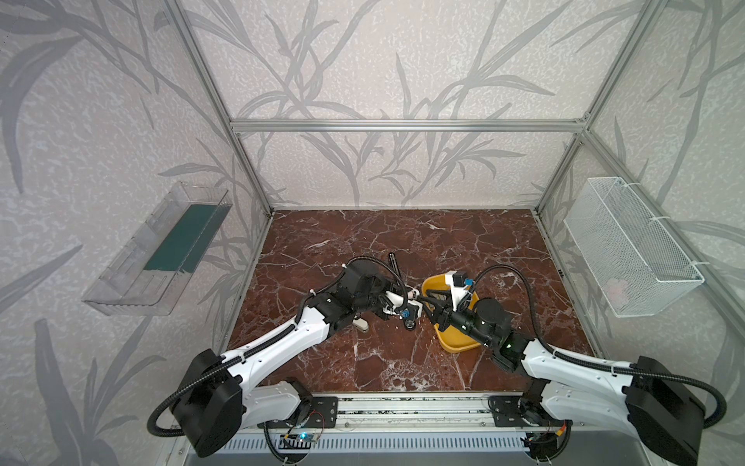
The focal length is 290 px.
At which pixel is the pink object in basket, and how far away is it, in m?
(616, 287), 0.750 m
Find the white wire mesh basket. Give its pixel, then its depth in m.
(630, 270), 0.794 m
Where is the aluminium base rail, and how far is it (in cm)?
(314, 411), 74.8 cm
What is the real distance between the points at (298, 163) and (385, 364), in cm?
78.1
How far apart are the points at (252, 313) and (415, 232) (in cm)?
65.6
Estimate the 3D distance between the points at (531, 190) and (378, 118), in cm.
71.7
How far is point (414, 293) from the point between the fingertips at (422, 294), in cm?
2.1
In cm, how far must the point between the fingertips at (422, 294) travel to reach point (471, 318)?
14.6
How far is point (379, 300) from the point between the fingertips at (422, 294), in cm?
14.7
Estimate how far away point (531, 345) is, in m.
0.598
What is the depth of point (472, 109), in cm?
95.0
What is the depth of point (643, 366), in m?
0.456
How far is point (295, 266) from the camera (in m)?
1.055
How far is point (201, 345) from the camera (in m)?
0.848
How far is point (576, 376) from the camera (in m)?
0.509
